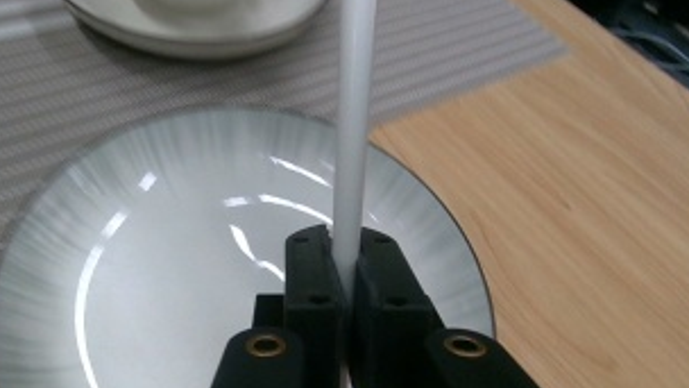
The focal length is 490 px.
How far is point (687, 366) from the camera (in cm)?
23.3
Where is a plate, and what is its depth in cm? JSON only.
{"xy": [279, 3], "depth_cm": 32.4}
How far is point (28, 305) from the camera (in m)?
0.17
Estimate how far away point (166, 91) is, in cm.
27.9
